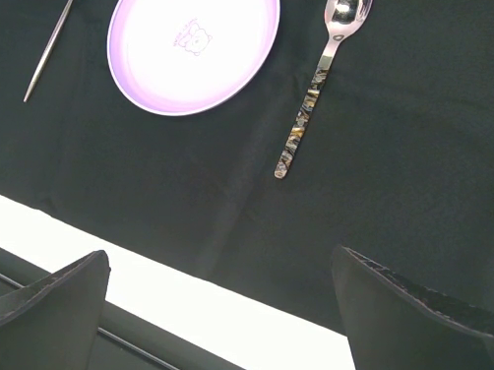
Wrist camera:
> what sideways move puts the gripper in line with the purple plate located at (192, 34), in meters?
Left: 0.033 meters
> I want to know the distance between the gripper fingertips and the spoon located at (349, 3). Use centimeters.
32.7 centimeters
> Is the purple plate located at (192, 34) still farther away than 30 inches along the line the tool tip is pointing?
No
